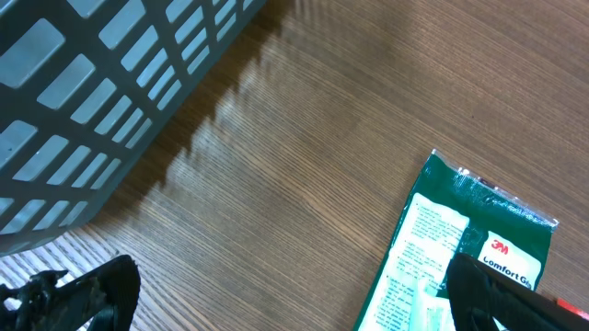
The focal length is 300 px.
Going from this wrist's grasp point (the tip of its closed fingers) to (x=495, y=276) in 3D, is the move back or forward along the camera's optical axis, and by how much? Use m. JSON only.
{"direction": "back", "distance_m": 0.021}

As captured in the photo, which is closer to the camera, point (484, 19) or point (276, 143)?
point (276, 143)

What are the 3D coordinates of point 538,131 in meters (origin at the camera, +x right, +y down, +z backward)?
(0.247, -0.035, -0.301)

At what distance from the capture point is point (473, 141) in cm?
29.4

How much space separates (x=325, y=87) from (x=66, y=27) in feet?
0.706

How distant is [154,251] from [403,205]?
224 millimetres

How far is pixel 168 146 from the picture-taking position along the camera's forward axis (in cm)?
27.2

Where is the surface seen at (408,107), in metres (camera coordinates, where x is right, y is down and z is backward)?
(0.112, -0.059, -0.297)

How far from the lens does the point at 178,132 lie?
10.85 inches

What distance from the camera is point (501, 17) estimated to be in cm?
32.7

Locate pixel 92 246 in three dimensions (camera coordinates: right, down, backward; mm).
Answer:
(-172, 69, -251)

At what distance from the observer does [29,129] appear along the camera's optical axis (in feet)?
0.427

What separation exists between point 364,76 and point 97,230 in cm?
28.4

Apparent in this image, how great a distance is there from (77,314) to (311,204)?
0.214m

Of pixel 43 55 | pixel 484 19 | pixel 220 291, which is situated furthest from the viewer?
pixel 484 19

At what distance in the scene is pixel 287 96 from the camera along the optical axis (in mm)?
290

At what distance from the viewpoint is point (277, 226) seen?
26.4 centimetres

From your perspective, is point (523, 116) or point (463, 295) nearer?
point (463, 295)

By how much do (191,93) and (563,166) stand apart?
1.222 feet

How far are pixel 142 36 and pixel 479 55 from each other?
12.66 inches

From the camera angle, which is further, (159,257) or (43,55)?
(159,257)

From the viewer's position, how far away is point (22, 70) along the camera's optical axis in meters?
0.113

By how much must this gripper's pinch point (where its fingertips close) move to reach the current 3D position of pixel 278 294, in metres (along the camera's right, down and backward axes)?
(-0.014, 0.075, -0.157)

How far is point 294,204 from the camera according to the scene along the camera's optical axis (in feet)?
0.882

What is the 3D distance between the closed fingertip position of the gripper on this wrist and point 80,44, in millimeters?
131

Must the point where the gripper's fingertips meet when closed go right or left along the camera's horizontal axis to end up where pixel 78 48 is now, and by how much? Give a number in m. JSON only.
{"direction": "left", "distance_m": 0.094}

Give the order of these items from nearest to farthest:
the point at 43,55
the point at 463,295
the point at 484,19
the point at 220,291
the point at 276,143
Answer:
1. the point at 463,295
2. the point at 43,55
3. the point at 220,291
4. the point at 276,143
5. the point at 484,19
